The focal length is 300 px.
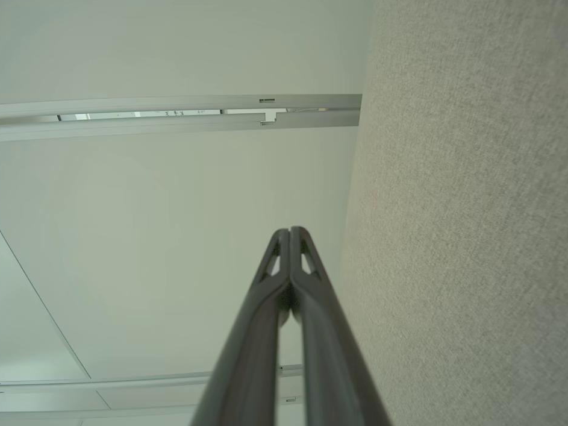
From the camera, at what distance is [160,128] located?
67.5 cm

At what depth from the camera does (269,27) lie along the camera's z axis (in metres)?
0.605

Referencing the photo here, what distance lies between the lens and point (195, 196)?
772mm

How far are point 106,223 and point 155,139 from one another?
277 mm

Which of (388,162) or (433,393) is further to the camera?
(388,162)

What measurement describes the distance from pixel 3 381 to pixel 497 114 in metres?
1.604

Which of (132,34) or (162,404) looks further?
(162,404)

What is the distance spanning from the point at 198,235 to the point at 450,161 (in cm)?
73.1

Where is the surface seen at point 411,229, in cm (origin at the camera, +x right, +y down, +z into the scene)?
(10.8, 1.5, 25.1)

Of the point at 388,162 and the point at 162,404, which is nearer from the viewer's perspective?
the point at 388,162

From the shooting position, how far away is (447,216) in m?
0.201

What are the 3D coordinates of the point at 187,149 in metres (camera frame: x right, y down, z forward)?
(-0.233, -0.152, 0.712)

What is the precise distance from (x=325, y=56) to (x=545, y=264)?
2.042 ft

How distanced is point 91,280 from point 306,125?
761mm

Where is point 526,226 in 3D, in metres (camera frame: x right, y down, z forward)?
(0.118, 0.007, 0.143)

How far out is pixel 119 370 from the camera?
1.076 m

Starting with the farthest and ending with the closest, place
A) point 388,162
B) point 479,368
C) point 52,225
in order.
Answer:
point 52,225
point 388,162
point 479,368

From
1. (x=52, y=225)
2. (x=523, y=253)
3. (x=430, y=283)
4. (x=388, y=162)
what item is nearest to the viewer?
(x=523, y=253)

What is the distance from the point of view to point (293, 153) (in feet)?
2.436

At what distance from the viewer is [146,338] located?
1005mm

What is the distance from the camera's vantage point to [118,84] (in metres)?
0.633

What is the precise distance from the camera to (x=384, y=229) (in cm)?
30.6

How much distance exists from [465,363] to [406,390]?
113 millimetres
